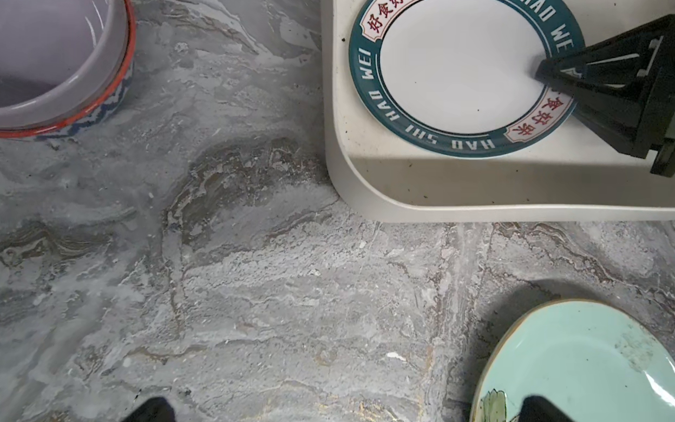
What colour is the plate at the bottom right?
It is a pale mint green.
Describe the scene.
Several pieces of tableware are spread over a grey, marble-patterned surface seen from above. One plate with lettering around its rim sits in a pale tray, with a black gripper-like object reaching over it. Other dishes are partly visible near the edges of the view.
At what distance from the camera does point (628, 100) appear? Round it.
Approximately 25 cm.
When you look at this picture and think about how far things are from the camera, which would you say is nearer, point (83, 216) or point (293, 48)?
Point (83, 216).
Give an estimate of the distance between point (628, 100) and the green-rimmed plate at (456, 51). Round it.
Approximately 14 cm.
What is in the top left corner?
It is a bowl, only partly in view.
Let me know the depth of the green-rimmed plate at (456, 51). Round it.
Approximately 32 cm.
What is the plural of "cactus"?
It can be either "cacti" or "cactuses".
